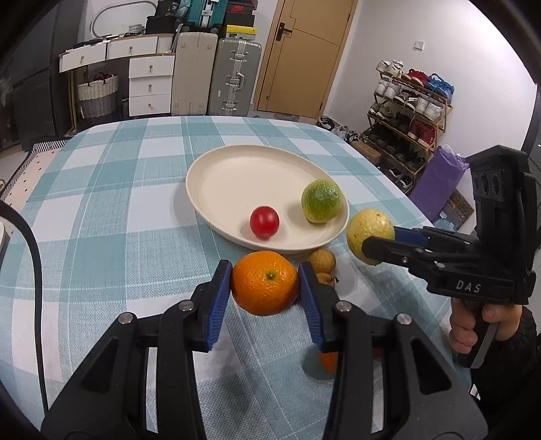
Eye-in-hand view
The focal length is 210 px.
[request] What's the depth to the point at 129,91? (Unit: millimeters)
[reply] 1261
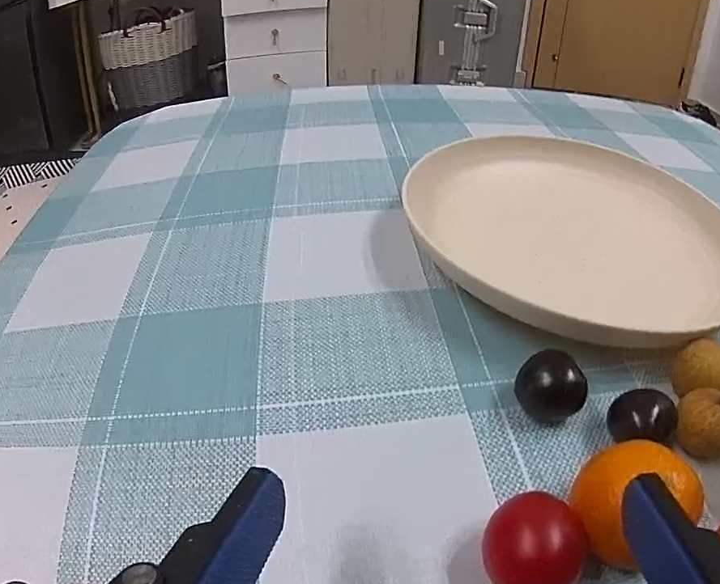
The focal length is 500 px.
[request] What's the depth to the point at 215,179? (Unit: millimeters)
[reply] 375
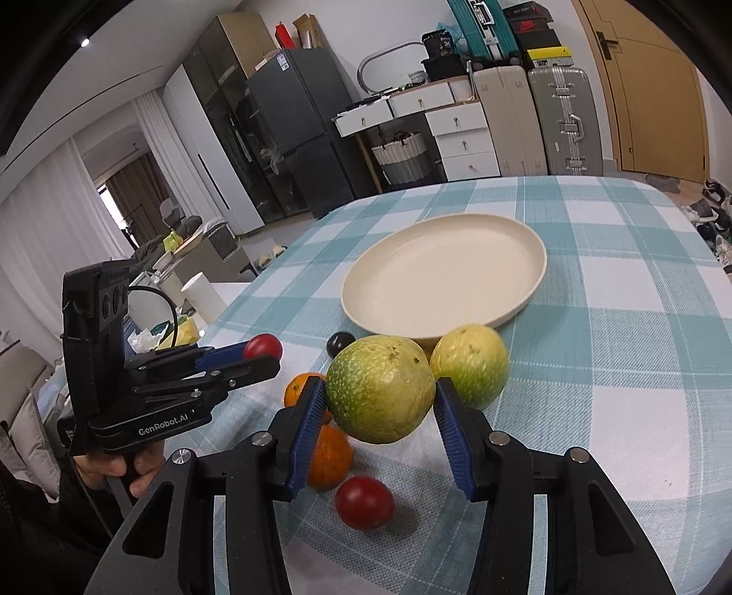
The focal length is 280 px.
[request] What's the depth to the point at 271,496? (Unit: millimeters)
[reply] 62
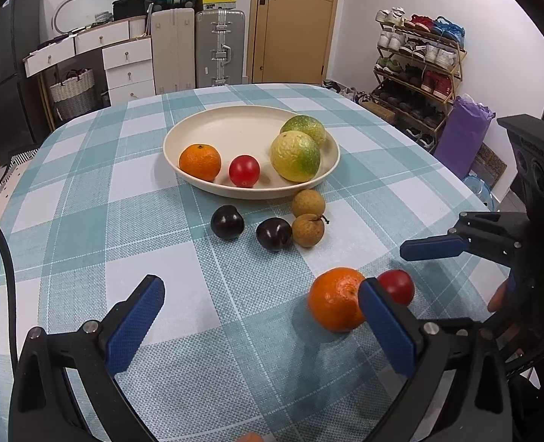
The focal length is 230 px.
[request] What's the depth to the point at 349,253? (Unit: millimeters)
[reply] 209
